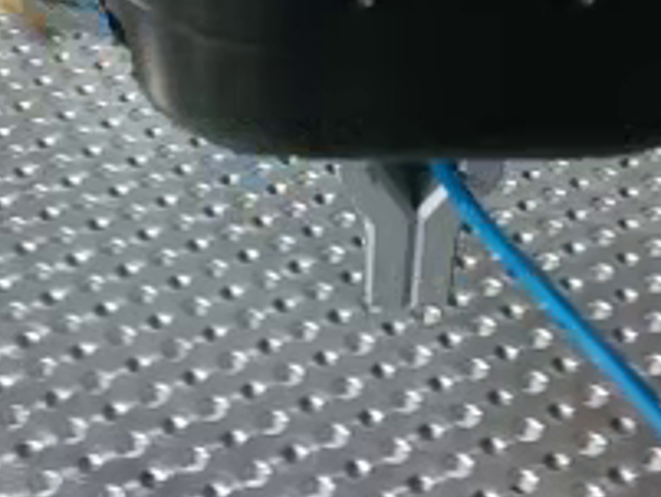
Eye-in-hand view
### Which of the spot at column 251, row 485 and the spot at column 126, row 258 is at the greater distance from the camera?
The spot at column 126, row 258.

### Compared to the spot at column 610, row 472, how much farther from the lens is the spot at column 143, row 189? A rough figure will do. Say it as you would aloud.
Eighty-three millimetres.

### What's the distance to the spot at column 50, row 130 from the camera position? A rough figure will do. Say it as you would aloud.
Four hundred twenty-seven millimetres.

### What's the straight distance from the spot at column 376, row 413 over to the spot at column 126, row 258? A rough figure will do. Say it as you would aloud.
One hundred fourteen millimetres.

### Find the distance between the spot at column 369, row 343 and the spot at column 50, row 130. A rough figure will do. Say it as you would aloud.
One hundred seventy-four millimetres.

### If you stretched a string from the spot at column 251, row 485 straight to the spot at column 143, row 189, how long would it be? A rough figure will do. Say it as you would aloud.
One hundred forty-five millimetres.

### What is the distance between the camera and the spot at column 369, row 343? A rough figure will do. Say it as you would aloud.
Three hundred fifty-four millimetres.

